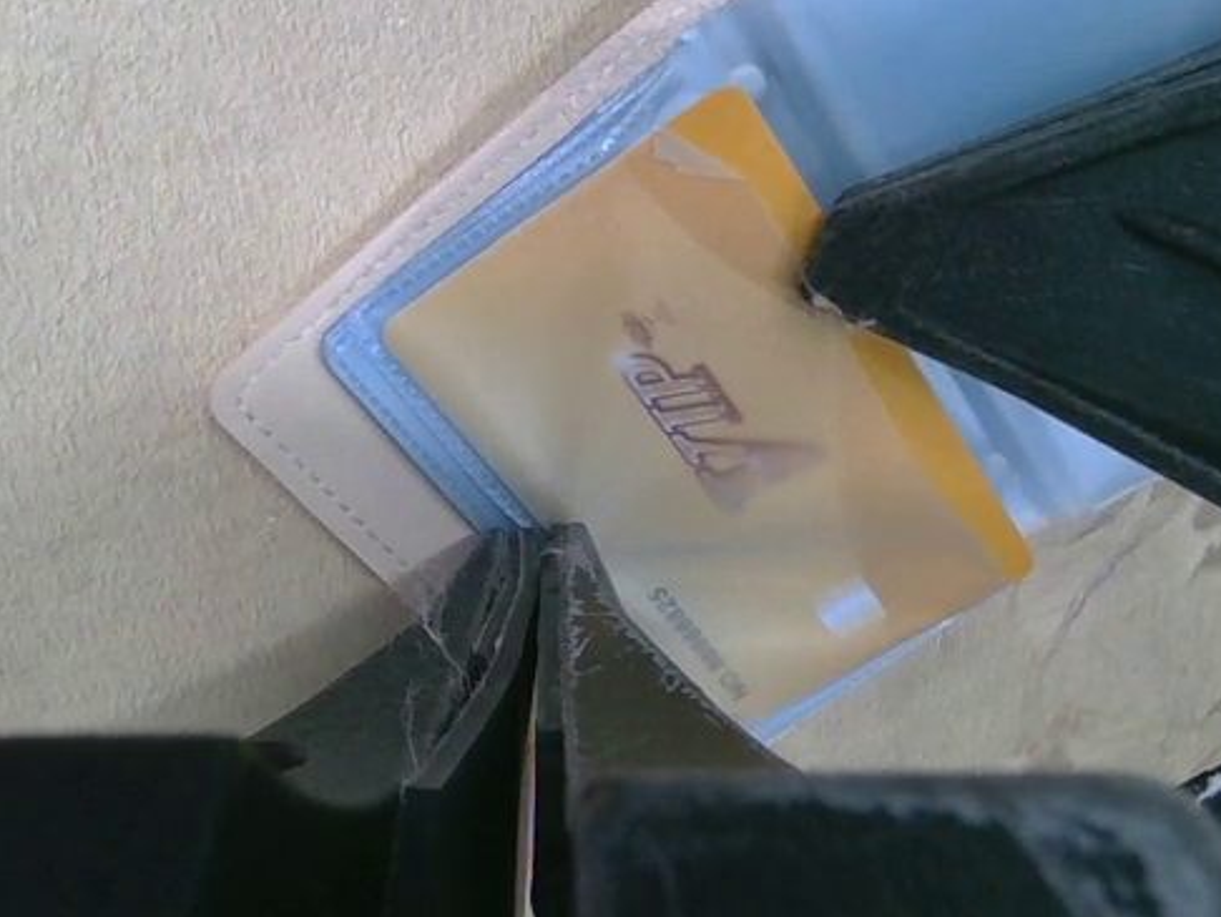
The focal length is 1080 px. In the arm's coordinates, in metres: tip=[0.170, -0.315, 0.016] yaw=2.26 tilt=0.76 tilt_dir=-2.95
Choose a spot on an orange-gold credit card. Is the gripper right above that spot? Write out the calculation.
Orange-gold credit card: pixel (679, 408)
Spot straight below the gripper: (519, 532)
Offset right in the picture ~ 0.018 m
Offset up in the picture ~ 0.019 m
Picture right, in the arm's axes = (cos(yaw), sin(yaw)) = (cos(2.26), sin(2.26)) = (-0.636, 0.772)
Picture up, in the arm's axes = (-sin(yaw), cos(yaw)) = (-0.772, -0.636)
Move = offset right * picture right + offset up * picture up = 0.018 * (-0.636, 0.772) + 0.019 * (-0.772, -0.636) = (-0.026, 0.002) m
New position = tip + move = (0.170, -0.315) + (-0.026, 0.002) = (0.144, -0.313) m
Distance to move = sqrt((-0.026)**2 + 0.002**2) = 0.026 m
Lined up (within 0.02 m)? 0.026 >= 0.02, so no
